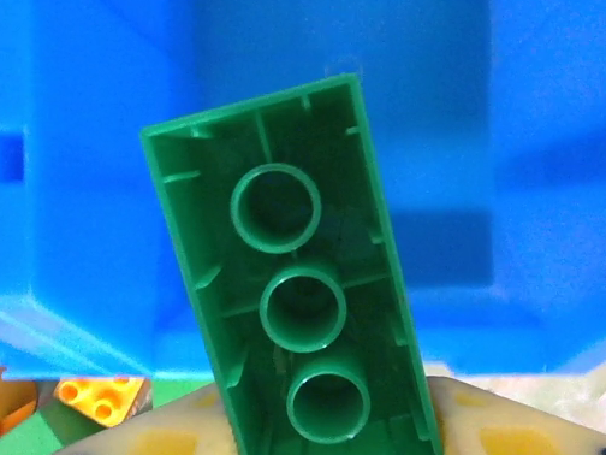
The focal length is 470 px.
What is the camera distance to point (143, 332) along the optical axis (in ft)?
0.498

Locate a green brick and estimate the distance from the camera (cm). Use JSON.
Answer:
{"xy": [306, 314], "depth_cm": 8.7}

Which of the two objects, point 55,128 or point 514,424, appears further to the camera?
point 55,128

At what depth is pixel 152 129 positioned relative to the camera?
0.070m

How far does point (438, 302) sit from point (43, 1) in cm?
16.7

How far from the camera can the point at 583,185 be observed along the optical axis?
12.1 centimetres

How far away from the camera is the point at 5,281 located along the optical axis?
0.104 m

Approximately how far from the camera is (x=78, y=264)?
0.120 meters

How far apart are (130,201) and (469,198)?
0.443 ft

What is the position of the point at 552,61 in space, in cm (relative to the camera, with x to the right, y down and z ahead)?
(7.7, -5.1, 13.8)

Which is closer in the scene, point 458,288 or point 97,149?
point 97,149

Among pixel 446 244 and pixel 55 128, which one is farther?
pixel 446 244

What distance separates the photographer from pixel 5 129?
103 millimetres

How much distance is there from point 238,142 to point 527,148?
0.117 metres

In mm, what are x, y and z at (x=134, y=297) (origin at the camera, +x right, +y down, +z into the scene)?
(-51, 21, 146)

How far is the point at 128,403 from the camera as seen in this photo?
19.9 cm

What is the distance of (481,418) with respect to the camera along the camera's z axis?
0.232 ft

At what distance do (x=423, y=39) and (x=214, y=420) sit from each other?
179mm
